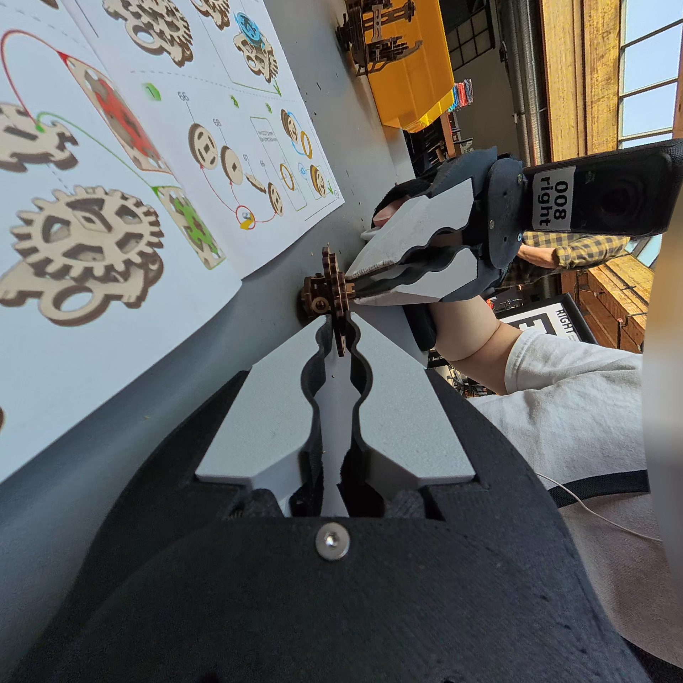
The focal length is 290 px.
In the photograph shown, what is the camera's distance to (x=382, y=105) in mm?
414

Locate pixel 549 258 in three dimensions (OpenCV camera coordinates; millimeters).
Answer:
(1148, -456, 1582)

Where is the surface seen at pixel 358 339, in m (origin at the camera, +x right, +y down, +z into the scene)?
(0.007, -0.001, 0.111)

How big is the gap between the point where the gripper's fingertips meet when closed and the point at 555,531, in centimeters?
11.8

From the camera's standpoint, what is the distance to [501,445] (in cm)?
7.1

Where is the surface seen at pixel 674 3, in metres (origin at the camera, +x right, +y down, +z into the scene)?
(4.565, -4.628, 3.927)

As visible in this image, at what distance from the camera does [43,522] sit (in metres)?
0.060

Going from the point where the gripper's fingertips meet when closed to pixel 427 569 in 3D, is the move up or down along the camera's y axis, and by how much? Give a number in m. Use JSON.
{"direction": "down", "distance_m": 0.051}

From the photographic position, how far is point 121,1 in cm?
9.3

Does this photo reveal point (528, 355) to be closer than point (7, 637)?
No

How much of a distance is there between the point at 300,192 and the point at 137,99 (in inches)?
3.74

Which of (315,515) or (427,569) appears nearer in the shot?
(427,569)

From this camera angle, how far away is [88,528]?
0.216 ft

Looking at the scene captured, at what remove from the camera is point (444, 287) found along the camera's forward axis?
0.614 feet

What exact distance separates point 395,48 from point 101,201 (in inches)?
16.05

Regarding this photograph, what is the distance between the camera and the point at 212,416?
79 millimetres

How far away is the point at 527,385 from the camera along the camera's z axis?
39.2cm

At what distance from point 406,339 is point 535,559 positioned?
290 mm

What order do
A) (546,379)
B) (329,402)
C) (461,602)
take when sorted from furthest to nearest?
(546,379) → (329,402) → (461,602)

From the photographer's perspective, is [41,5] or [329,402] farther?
[329,402]

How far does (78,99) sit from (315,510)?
16.0cm

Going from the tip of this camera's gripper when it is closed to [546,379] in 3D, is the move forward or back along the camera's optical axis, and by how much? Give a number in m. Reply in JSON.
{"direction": "forward", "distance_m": 0.221}

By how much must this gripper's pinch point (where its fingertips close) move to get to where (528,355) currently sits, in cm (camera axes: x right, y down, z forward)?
(25.8, 3.4, 24.2)

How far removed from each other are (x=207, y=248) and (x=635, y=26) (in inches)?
313.11

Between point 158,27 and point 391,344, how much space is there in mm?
144

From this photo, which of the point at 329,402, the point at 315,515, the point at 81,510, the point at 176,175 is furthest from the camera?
the point at 329,402

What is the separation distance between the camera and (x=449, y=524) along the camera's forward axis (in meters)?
0.055
